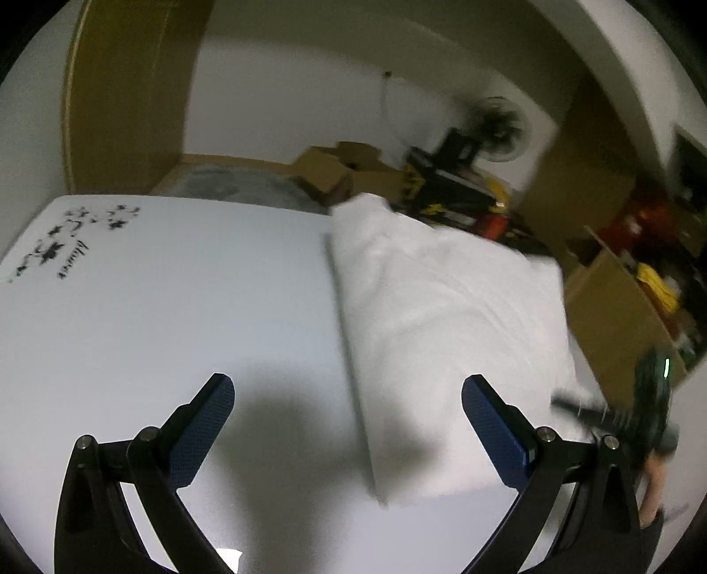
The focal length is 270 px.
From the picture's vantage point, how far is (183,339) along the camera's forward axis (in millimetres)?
286

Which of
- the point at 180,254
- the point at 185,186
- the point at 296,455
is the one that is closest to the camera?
the point at 296,455

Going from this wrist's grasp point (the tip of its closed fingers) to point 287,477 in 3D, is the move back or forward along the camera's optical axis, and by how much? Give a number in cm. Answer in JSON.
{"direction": "forward", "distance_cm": 9.2}

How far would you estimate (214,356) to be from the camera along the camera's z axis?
11.36 inches

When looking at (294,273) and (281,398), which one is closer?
(281,398)

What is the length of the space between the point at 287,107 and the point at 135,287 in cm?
149.1

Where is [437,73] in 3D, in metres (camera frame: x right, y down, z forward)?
(0.544, -1.381, 1.214)

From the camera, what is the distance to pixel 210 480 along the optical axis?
190 mm

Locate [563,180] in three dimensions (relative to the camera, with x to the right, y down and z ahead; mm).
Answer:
(1661, -889, 1488)

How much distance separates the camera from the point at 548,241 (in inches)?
65.80

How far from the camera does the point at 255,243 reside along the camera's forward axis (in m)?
0.457

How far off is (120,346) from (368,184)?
1269mm

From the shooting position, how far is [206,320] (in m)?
0.318

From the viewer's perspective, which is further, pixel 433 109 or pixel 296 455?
pixel 433 109

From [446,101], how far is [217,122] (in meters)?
1.457

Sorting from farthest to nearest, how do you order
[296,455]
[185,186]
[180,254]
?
[185,186]
[180,254]
[296,455]

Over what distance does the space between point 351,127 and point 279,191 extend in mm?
624

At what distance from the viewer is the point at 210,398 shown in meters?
0.082

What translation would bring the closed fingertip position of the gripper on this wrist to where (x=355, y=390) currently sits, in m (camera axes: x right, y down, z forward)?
(0.008, 0.084, 0.196)

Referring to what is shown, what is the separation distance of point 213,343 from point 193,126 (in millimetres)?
1657

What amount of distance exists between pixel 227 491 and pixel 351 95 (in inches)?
70.08

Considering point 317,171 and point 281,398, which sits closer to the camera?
point 281,398

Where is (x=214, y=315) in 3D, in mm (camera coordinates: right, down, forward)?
(-178, 28, 328)

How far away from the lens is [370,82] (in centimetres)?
125.2

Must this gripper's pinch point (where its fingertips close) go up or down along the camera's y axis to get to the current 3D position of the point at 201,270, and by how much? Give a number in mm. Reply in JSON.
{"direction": "up", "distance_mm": 72}

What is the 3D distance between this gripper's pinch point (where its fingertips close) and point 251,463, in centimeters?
18.9

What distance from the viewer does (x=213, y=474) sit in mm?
196
